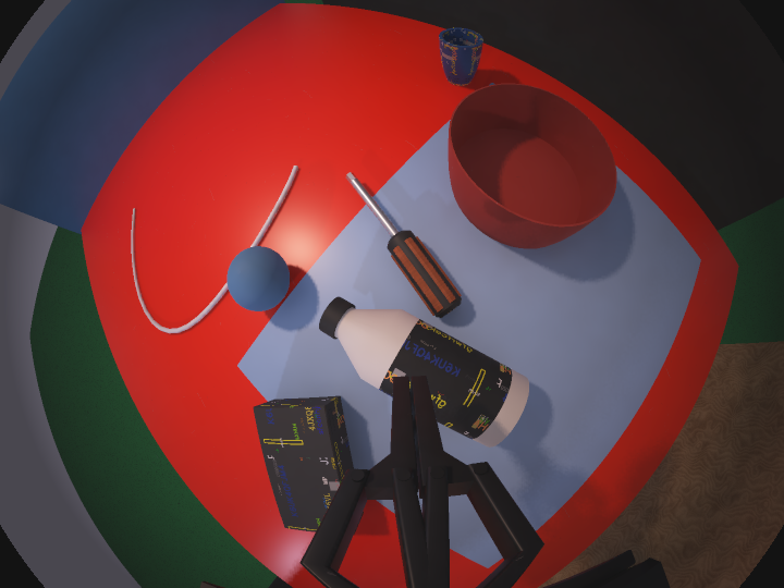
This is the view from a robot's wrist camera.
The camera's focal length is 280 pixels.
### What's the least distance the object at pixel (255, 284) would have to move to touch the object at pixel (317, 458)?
80 mm.

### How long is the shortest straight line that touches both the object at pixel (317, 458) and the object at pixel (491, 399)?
34 mm.

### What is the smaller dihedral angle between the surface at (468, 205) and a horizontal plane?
86°.

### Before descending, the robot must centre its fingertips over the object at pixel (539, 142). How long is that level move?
191 mm.

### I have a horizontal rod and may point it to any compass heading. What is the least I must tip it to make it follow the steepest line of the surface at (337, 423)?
90°.

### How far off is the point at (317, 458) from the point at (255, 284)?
144 mm.

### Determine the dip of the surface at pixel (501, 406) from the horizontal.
9°.

